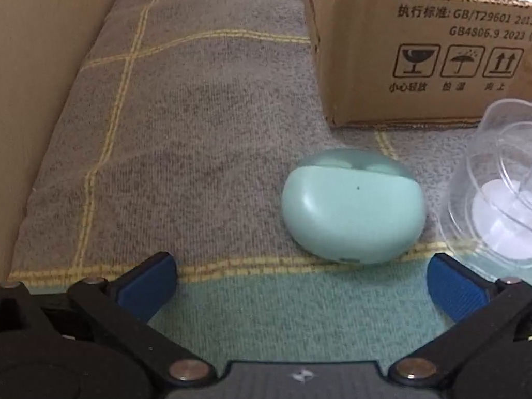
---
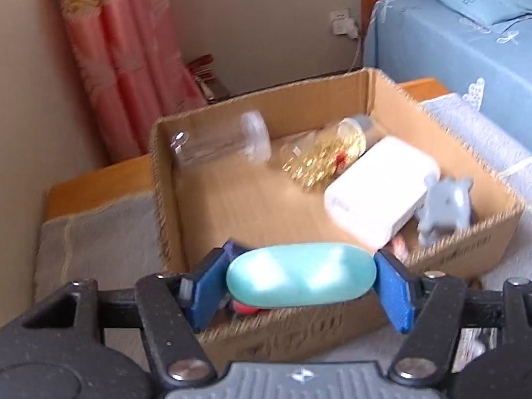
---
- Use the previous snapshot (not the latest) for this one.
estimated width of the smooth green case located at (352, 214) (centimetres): 6
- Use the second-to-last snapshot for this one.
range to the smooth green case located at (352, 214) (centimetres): 15
